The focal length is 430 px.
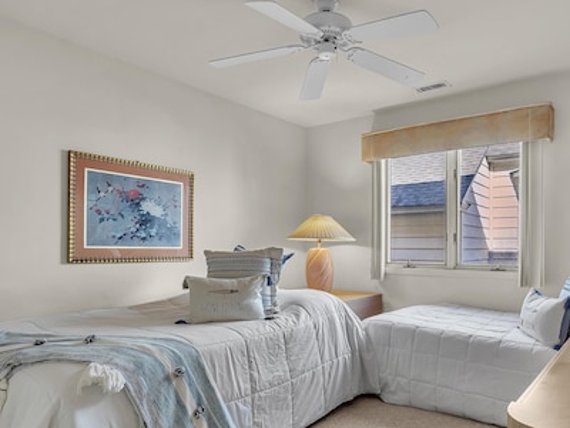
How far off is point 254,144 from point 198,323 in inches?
86.0

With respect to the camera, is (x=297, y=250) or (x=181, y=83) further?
(x=297, y=250)

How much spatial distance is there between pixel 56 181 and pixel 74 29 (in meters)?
0.94

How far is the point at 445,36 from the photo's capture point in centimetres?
266

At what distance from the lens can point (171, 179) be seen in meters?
3.54

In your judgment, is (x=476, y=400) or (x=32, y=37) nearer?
(x=476, y=400)

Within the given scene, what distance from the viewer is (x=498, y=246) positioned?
11.3ft

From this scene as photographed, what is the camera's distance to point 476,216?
11.8 feet

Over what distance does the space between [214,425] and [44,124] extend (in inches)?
84.5

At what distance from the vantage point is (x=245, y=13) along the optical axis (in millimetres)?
2550

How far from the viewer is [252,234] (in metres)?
4.17

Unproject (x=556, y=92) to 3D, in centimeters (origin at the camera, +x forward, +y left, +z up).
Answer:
(313, -211, 95)

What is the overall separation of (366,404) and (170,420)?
5.04 feet

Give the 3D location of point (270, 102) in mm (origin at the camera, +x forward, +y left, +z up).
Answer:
(4048, 114, 1016)

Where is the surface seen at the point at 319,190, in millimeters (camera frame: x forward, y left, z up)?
(4694, -401, 250)

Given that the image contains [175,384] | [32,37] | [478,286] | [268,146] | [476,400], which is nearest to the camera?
[175,384]

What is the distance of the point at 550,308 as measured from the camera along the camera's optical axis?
2.28m

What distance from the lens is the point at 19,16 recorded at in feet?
9.10

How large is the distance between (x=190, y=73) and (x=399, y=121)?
1922 millimetres

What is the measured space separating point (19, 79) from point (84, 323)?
152 cm

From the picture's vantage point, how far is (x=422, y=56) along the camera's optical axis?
296cm

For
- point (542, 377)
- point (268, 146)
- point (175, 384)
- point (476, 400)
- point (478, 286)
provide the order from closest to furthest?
point (542, 377)
point (175, 384)
point (476, 400)
point (478, 286)
point (268, 146)

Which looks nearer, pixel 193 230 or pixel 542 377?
pixel 542 377
